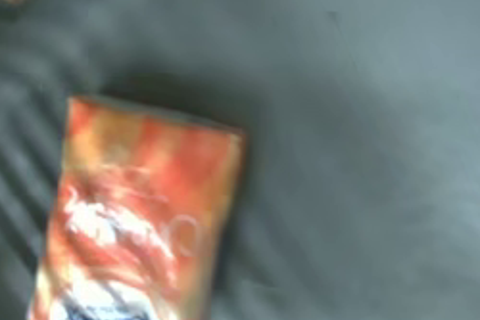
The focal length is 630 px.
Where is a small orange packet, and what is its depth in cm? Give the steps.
Pixel: (148, 160)
Edges: (51, 214), (216, 247)
Span in the image = √((216 − 51)² + (247 − 214)²) = 168 px
Actual span ≈ 4.8 cm
Distance = focal length × actual span ÷ span in the image = 630 × 4.8 ÷ 168 = 18.0 cm
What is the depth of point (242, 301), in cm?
20.6
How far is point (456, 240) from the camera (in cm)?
19.5
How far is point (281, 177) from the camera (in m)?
0.20
